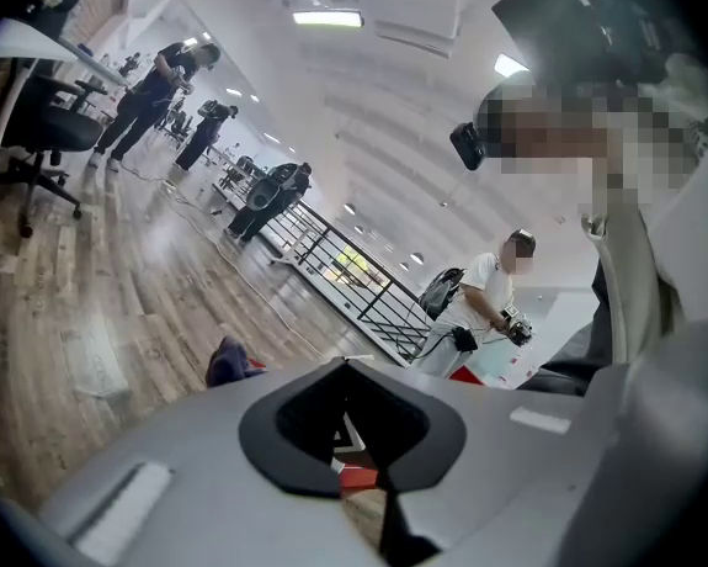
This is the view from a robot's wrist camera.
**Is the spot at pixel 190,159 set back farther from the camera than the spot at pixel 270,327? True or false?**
true

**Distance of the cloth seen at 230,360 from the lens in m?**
0.20m

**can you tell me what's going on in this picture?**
a tilted wide-angle view past a gripper with black jaws shows several people standing around, some wearing backpacks and one in white holding a device.

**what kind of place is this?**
a bright, open indoor workspace

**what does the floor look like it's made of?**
wood or wood-look planks

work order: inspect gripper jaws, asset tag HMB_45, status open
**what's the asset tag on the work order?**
the asset tag is HMB_45.

